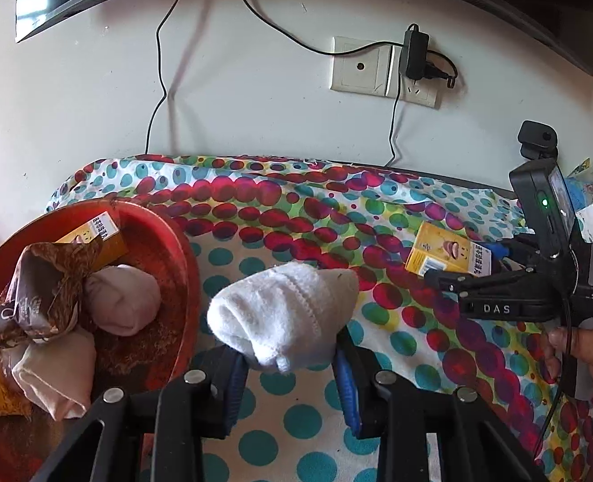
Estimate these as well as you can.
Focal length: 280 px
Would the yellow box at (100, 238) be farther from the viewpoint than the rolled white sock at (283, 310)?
yes
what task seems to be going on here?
moving items with two grippers, maybe into or out of the red bowl
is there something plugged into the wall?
yes, a black adapter is plugged in there.
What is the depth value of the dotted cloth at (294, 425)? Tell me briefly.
It's 14.8 cm away.
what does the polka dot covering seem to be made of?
fabric or thin plastic
